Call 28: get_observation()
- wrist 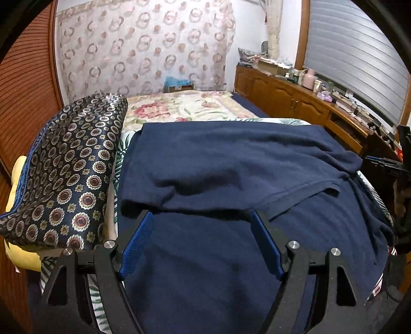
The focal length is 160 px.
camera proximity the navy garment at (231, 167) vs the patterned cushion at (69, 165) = The patterned cushion
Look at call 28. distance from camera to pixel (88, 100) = 22.3 cm
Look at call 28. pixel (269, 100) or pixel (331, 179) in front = Pixel (331, 179)
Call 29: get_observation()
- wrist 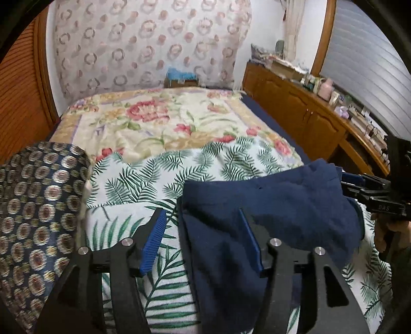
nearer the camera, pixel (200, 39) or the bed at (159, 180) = The bed at (159, 180)
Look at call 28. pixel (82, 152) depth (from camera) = 13.4 cm
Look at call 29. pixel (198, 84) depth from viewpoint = 147.0 cm
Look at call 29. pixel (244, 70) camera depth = 168.1 cm
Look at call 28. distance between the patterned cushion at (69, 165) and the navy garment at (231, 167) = 20.1 cm
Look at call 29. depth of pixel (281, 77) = 121.6 cm
